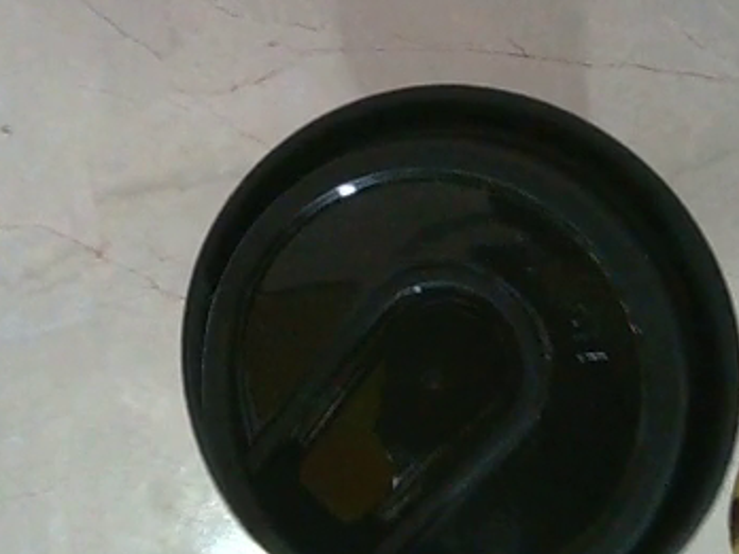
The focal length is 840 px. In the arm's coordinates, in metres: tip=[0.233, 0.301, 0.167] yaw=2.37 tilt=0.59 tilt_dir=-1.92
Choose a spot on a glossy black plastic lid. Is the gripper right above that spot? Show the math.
Glossy black plastic lid: pixel (461, 357)
Where the gripper would land: (407, 436)
Error right in the picture ~ 0.009 m
Error up in the picture ~ 0.011 m
Picture right, in the arm's axes = (cos(yaw), sin(yaw)) = (cos(2.37), sin(2.37)) = (-0.717, 0.697)
Picture up, in the arm's axes = (-sin(yaw), cos(yaw)) = (-0.697, -0.717)
Move = error right * picture right + error up * picture up = 0.009 * (-0.717, 0.697) + 0.011 * (-0.697, -0.717) = (-0.014, -0.002) m
Target = tip + move = (0.233, 0.301) + (-0.014, -0.002) = (0.219, 0.299) m
Length of the move = sqrt((-0.014)**2 + (-0.002)**2) = 0.014 m
Lined up (within 0.02 m)? 0.014 < 0.02, so yes
